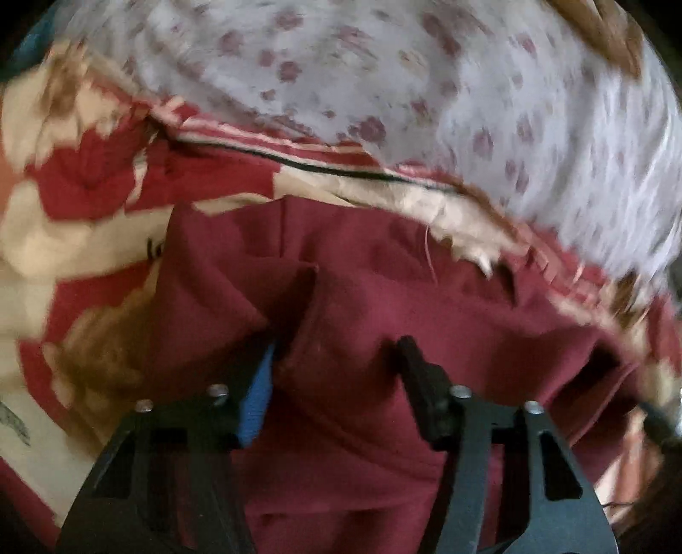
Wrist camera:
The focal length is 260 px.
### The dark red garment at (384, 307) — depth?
12.9 centimetres

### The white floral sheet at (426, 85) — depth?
18.1 centimetres

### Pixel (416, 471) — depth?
9.2 centimetres

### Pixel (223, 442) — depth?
5.6 centimetres

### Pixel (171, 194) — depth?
16.6 centimetres

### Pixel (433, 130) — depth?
20.5 centimetres

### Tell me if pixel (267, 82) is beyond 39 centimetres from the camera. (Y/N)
N

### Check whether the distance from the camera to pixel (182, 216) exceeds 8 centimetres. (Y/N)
Y

